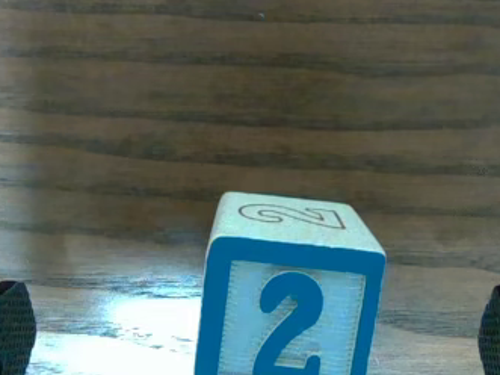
In the picture from the camera on the wrist, what's the up/down difference between the block seen at 295,256 and the gripper's direction line?
=> 2.0 centimetres up
Can you tell how far the block seen at 295,256 is from the camera?
=> about 8.0 centimetres
